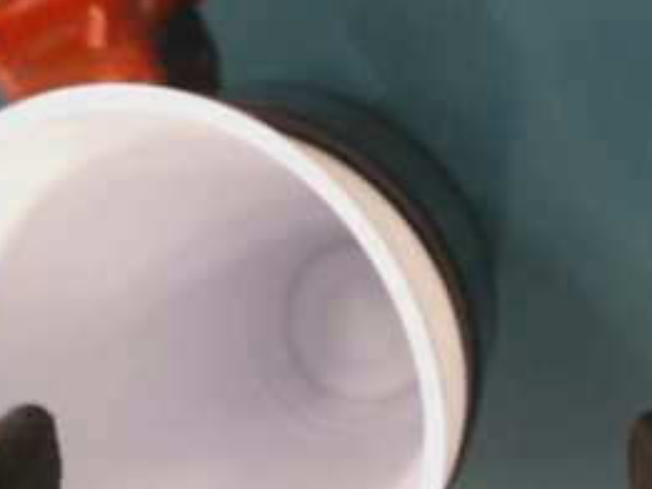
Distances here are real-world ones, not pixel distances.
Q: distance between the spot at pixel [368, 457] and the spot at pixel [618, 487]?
0.049 meters
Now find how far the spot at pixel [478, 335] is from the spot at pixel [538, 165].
0.037 meters
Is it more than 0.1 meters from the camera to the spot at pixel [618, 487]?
Yes
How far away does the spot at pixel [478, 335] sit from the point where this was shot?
0.247 meters
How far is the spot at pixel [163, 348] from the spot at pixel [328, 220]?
0.036 meters
